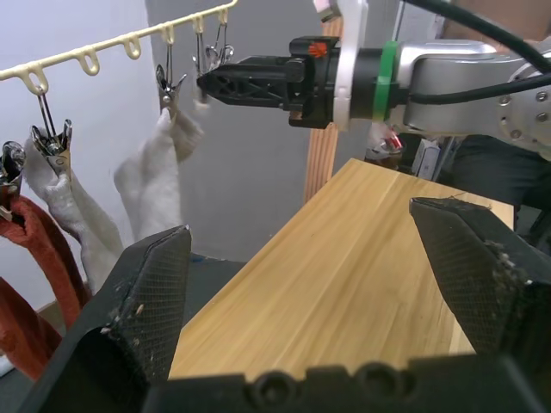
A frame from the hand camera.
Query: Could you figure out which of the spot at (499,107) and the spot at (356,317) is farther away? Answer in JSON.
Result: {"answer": "spot at (356,317)"}
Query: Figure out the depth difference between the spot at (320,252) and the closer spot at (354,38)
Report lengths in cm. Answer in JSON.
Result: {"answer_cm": 21.3}
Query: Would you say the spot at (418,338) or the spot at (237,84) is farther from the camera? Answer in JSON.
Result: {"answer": "spot at (418,338)"}
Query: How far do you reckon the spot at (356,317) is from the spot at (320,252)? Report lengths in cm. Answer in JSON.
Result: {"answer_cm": 10.0}
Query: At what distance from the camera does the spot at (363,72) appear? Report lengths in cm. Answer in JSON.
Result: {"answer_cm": 22.3}
